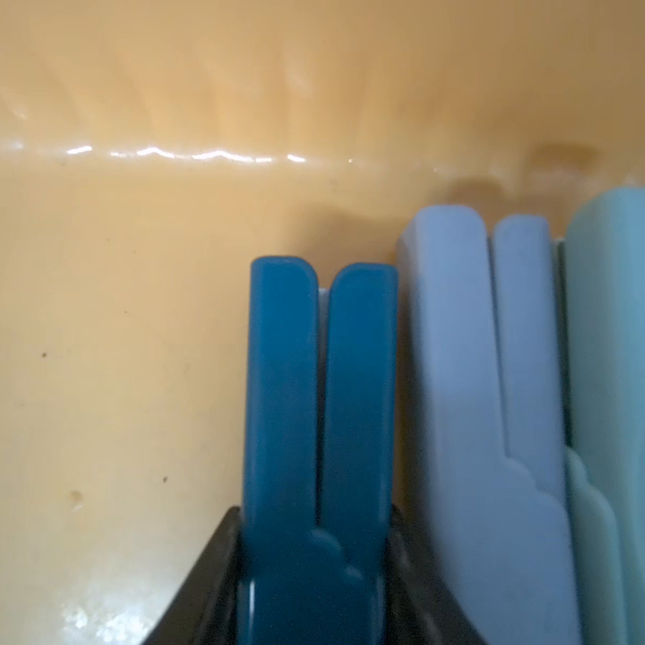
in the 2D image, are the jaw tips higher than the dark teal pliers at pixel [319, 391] no
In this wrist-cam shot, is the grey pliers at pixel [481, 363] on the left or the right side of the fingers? right
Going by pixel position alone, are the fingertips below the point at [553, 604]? no
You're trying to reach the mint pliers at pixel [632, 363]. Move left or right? right
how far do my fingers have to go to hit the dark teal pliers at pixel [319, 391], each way right: 0.1 centimeters; up: 3.8 centimeters; forward: 0.4 centimeters
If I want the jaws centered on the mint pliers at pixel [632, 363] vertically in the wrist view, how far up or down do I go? up: 4.6 centimeters
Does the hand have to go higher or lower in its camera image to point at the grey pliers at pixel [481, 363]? up
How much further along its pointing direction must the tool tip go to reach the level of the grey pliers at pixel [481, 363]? 0.7 centimeters
